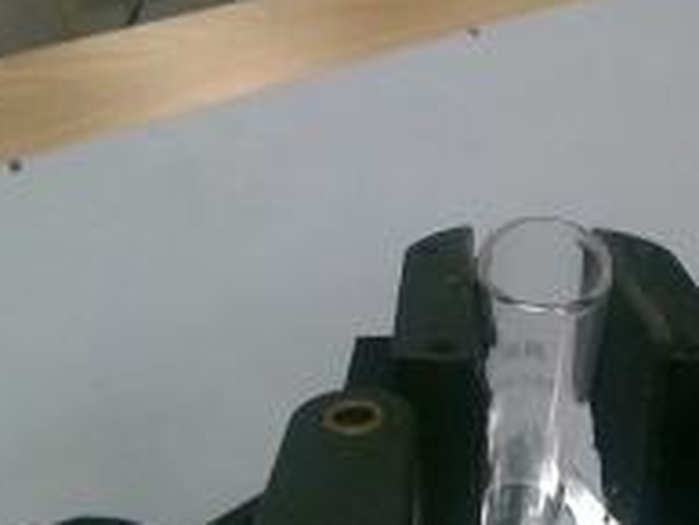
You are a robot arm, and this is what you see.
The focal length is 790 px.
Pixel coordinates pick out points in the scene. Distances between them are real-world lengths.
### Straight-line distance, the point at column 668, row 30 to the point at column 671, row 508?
339 mm.

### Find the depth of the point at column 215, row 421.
226 mm.

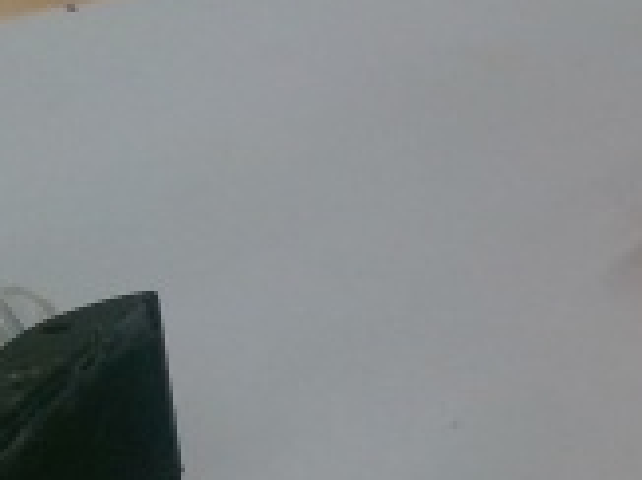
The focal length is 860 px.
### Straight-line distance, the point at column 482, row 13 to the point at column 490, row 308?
233 mm.

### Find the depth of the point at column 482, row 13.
472 mm.

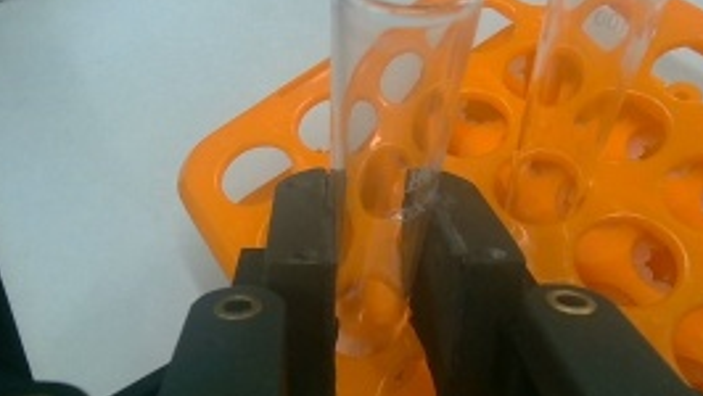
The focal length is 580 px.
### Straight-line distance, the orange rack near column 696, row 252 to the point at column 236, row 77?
171 mm.

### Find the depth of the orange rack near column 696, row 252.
107 mm.

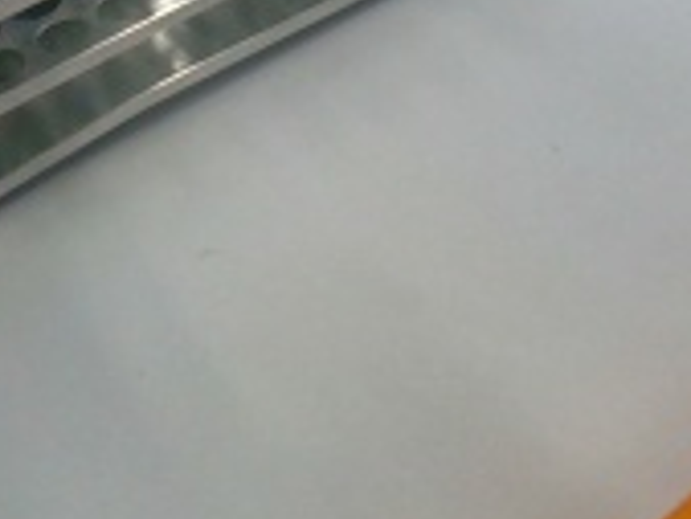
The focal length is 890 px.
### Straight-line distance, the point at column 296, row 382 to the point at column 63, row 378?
67 mm.

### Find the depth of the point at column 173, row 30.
301 mm.

